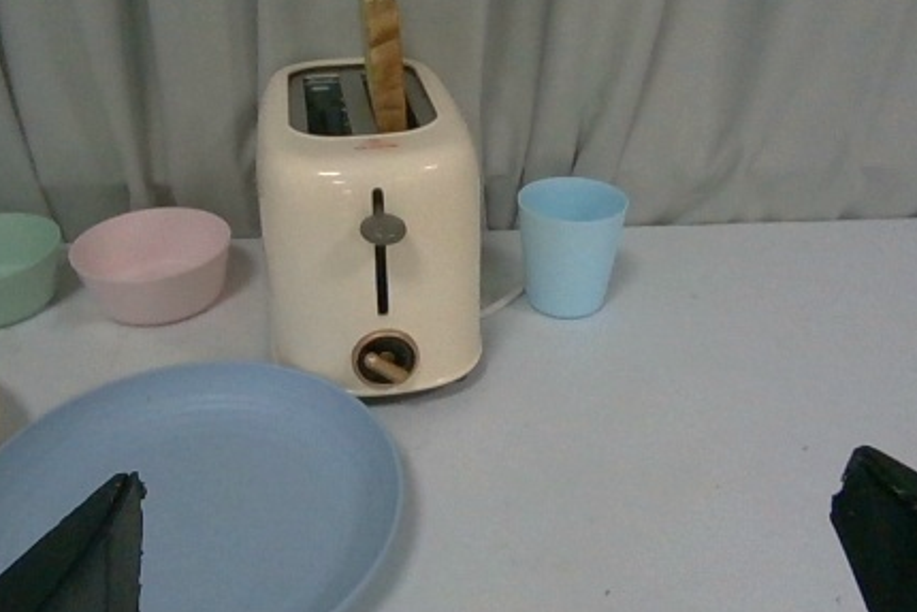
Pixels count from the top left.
Query: How big is the gap between the gripper tips and the blue plate at [269, 470]?
Result: 0.393 m
